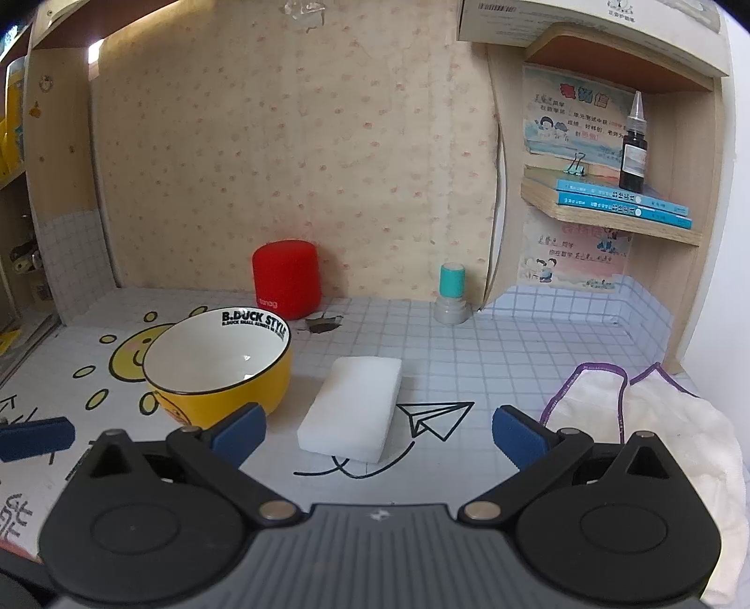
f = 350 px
If a banner gradually covered the image from the bottom up, which of the white sponge block near (347, 421) or the red speaker would be hidden first?

The white sponge block.

If something struck the bowl near (220, 360) on its right as seen in the photo, would the bowl near (220, 360) move toward the edge or the middle of the frame?

The edge.

If they were exactly equal in size, which would fill less of the frame: the white sponge block near (347, 421) or the red speaker?

The red speaker.

If something struck the bowl near (220, 360) on its left as seen in the photo, would the bowl near (220, 360) move toward the edge or the middle of the frame?

The middle.

Towing the red speaker and the white sponge block near (347, 421) away from the lens together, is the red speaker the trailing one?

No.

Rejecting the object shown higher in the frame, which of the red speaker or the white sponge block near (347, 421) would be chosen?

The white sponge block.

